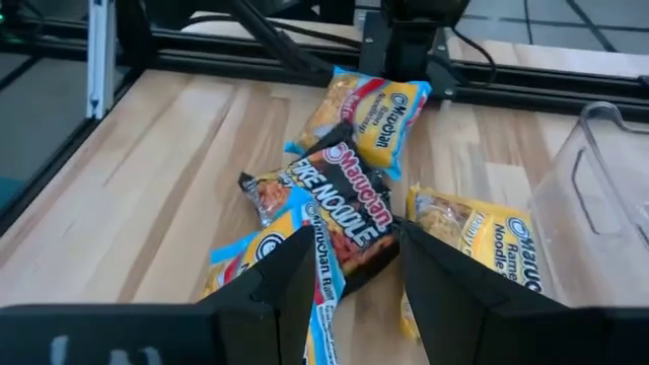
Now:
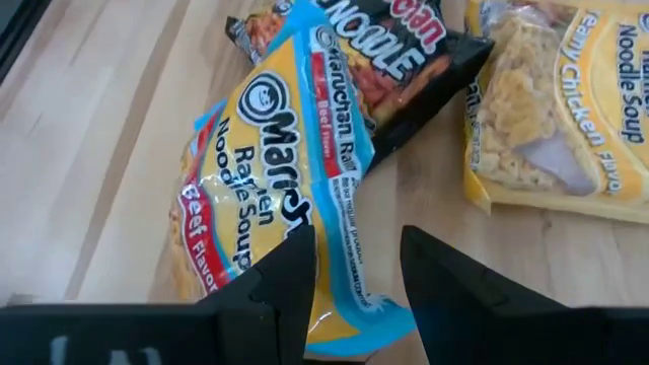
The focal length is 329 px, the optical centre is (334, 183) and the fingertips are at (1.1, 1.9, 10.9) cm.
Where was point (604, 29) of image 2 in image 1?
[487, 226]
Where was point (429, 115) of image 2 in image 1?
[378, 270]
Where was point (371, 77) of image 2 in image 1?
[342, 241]
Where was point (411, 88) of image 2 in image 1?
[368, 253]
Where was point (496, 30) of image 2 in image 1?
[424, 216]
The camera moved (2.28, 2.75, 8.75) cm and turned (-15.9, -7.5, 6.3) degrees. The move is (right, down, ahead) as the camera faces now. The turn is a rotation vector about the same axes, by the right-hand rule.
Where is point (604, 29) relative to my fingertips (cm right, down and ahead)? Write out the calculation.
Match in image 1: (487, 226)
Lens distortion: small
With the camera's turn undone = (487, 226) rotated by (15.9, 7.5, -6.3) degrees = (544, 113)
Disparity in y = 113 − 29 = 84 px
Pixels from centre = 113 − 183 = -70 px
Depth = (focal length × move down − pixels from centre × move ahead) / disparity = (329 × 2.75 − (-70) × 8.75) / 84 = (904.75 − (-612.5)) / 84 = 1517.25 / 84 = 18.1 cm
Right of the camera ≈ 15.1 cm
Down from the camera ≈ -8.6 cm
Offset = (right, down, depth) − fingertips = (15.1, -8.6, 18.1) − (1.1, 1.9, 10.9) = (14.0, -10.5, 7.2) cm
Between the fingers? no
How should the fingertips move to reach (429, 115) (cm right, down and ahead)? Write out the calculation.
Match in image 1: (378, 270)
Lens distortion: small
With the camera's turn undone = (378, 270) rotated by (15.9, 7.5, -6.3) degrees = (425, 170)
Disparity in y = 170 − 115 = 55 px
Pixels from centre = 170 − 183 = -13 px
Depth = (focal length × move down − pixels from centre × move ahead) / disparity = (329 × 2.75 − (-13) × 8.75) / 55 = (904.75 − (-113.75)) / 55 = 1018.5 / 55 = 18.5 cm
Right of the camera = (x − centre x) × depth / focal length = (429 − 334) × 18.5 / 329 = 5.3 cm
Down from the camera = (y − centre y) × depth / focal length = (115 − 183) × 18.5 / 329 = -3.8 cm
Offset = (right, down, depth) − fingertips = (5.3, -3.8, 18.5) − (1.1, 1.9, 10.9) = (4.2, -5.7, 7.6) cm
Between the fingers? no
